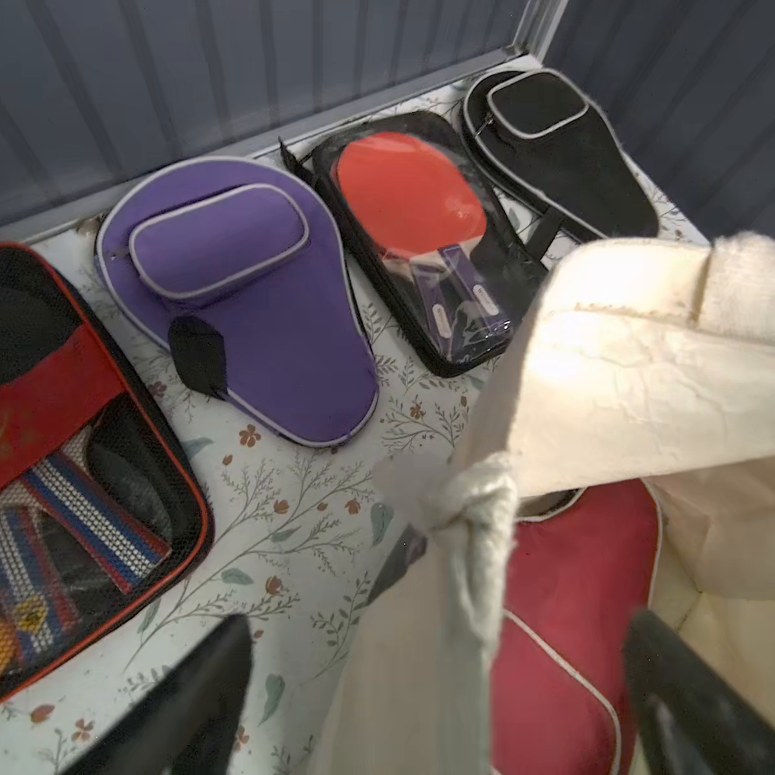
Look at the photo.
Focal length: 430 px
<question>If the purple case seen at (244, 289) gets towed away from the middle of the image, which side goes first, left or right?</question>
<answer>left</answer>
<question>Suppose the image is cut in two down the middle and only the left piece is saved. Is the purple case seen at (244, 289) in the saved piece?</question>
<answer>yes</answer>
